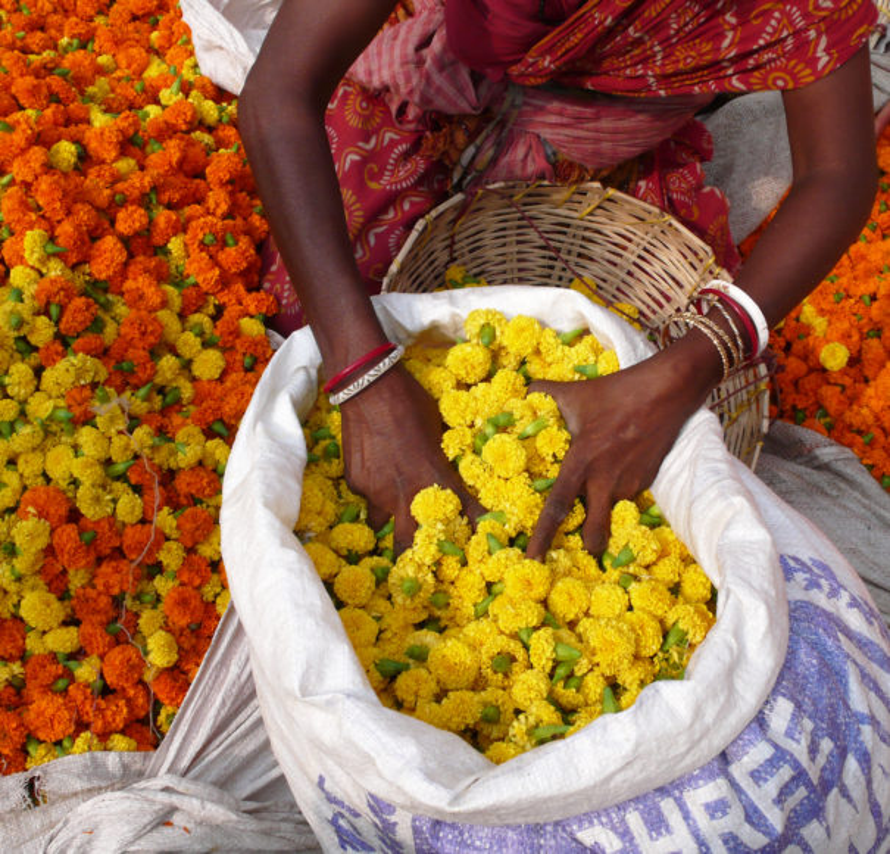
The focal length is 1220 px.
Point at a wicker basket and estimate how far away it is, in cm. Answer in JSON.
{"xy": [583, 251], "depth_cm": 115.8}
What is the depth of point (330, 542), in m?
0.887
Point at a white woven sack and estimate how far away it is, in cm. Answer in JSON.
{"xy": [433, 760], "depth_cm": 72.9}
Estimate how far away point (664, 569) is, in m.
0.867
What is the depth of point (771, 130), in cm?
136.7
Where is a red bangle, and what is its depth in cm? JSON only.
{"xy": [358, 365], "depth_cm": 88.0}
